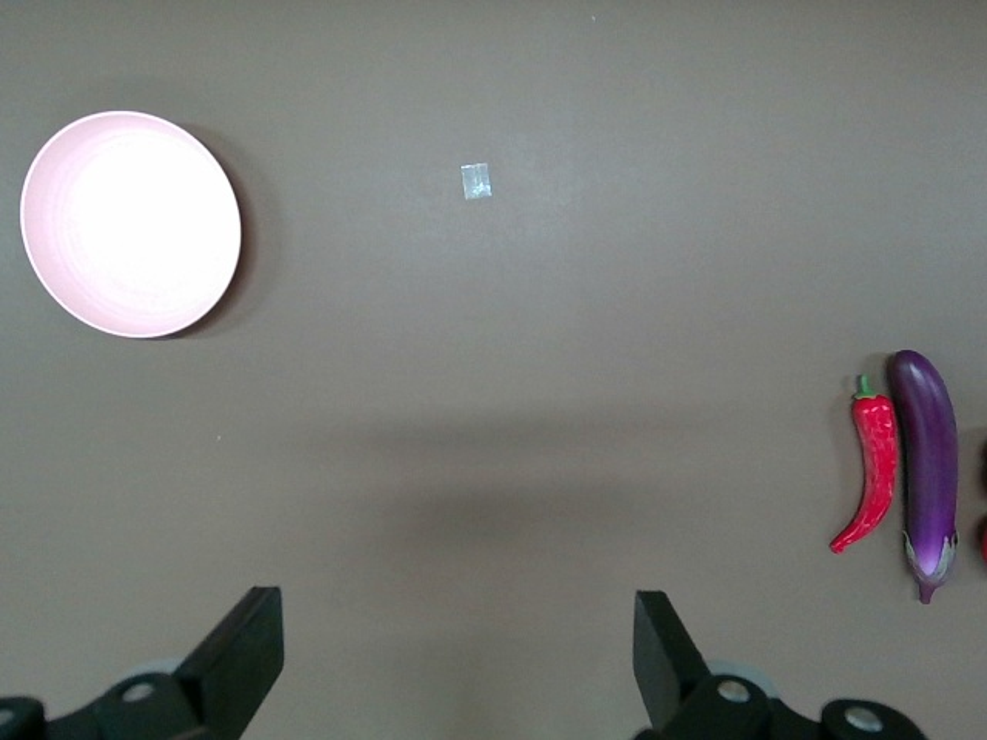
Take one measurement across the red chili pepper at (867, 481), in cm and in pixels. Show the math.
Real size ≈ 14.4 cm
Opposite edges: (858, 540), (881, 394)
Size in the image = √((881 − 858)² + (540 − 394)²) = 148 px
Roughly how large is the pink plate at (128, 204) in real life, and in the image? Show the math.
Real size ≈ 19.8 cm
Opposite edges: (130, 111), (130, 336)
Size in the image = 336 − 111 = 225 px
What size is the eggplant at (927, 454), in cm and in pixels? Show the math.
Real size ≈ 22.6 cm
Opposite edges: (917, 352), (941, 585)
Size in the image = √((941 − 917)² + (585 − 352)²) = 234 px
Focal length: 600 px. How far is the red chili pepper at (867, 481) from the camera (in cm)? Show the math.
Depth = focal length × real size / size in the image = 600 × 14.4 / 148 = 58.4 cm
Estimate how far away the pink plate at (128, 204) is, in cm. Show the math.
Depth = focal length × real size / size in the image = 600 × 19.8 / 225 = 52.8 cm
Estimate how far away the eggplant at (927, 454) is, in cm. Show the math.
Depth = focal length × real size / size in the image = 600 × 22.6 / 234 = 57.9 cm
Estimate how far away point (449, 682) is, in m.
0.616
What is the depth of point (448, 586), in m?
0.600
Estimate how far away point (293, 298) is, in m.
0.562
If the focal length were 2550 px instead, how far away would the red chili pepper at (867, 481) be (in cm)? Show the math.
Depth = focal length × real size / size in the image = 2550 × 14.4 / 148 = 248.1 cm
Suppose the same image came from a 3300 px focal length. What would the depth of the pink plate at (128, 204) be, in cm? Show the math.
Depth = focal length × real size / size in the image = 3300 × 19.8 / 225 = 290.4 cm
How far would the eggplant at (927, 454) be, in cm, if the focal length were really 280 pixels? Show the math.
Depth = focal length × real size / size in the image = 280 × 22.6 / 234 = 27.0 cm
